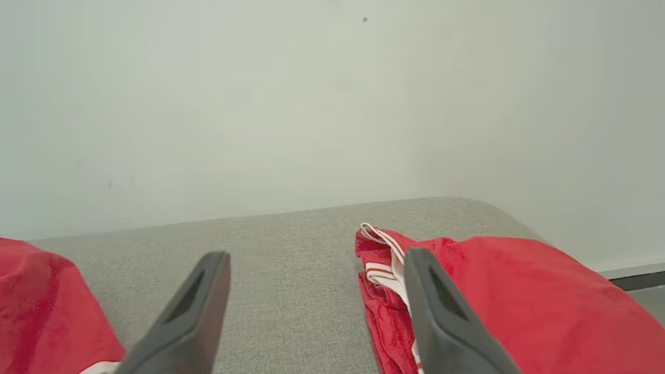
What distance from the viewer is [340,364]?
0.27 m

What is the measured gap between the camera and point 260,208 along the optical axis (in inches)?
27.60

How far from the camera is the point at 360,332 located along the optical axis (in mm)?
300

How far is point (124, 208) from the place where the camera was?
26.11 inches

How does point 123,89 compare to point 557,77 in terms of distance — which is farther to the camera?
point 557,77

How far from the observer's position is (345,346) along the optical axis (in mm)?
286

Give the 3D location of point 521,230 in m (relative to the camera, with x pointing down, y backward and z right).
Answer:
(0.048, -0.481, 0.209)

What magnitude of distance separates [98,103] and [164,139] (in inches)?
3.72

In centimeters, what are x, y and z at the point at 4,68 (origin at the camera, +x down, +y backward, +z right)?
(-15.2, -58.2, -42.3)

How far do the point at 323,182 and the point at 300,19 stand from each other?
0.23 m

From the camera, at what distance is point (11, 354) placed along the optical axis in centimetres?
22.5

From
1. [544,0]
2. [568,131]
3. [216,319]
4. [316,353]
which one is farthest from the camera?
[568,131]

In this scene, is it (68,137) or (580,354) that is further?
(68,137)

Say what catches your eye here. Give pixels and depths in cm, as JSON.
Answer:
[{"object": "folded garment", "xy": [518, 315], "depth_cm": 27.7}]

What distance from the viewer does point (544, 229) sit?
2.666 feet

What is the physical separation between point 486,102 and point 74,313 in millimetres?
640

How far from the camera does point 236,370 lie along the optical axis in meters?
0.27

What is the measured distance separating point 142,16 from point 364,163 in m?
0.36
